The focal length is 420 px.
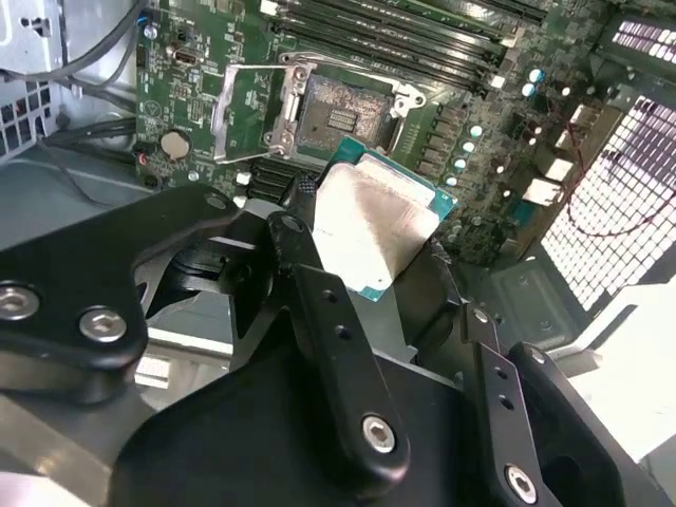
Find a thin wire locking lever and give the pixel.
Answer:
(353, 67)

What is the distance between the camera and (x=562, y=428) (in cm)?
9.4

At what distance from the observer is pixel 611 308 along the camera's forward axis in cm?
22.0

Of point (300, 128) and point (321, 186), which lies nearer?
point (321, 186)

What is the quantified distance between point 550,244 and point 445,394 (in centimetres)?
25.0

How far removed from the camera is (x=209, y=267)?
0.103m

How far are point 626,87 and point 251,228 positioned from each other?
0.864 feet

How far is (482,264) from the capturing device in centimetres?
36.9

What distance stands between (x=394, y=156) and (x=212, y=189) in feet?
0.738

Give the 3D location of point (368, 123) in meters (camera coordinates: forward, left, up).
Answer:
(0.293, -0.022, 0.090)

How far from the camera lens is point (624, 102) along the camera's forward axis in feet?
0.836

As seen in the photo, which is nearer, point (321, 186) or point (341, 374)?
point (341, 374)

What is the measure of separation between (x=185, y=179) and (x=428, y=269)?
0.248 m

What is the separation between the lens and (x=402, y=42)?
266 millimetres

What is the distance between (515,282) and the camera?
0.296m

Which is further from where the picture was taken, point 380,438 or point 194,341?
point 194,341

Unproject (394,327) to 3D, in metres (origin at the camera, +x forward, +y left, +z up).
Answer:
(0.285, -0.040, -0.052)

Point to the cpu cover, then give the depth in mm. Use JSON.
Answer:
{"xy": [247, 110], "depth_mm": 295}

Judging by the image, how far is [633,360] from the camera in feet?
0.764
